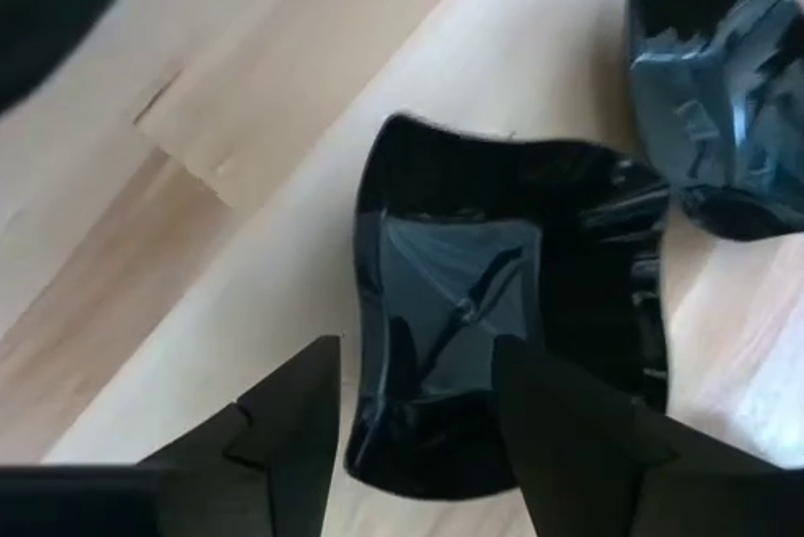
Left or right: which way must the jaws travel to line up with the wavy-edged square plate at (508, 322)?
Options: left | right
right
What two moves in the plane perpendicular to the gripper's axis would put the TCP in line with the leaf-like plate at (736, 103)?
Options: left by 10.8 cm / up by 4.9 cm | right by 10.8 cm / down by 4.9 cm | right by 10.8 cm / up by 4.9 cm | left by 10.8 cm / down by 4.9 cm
right by 10.8 cm / up by 4.9 cm
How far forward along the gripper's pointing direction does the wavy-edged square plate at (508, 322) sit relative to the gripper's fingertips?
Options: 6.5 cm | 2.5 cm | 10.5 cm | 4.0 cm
2.5 cm
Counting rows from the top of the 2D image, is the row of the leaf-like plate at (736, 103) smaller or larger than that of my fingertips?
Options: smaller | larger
smaller
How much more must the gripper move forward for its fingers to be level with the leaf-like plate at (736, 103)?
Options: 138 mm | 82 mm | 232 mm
82 mm
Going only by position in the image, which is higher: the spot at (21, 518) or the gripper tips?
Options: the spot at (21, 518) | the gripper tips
the gripper tips
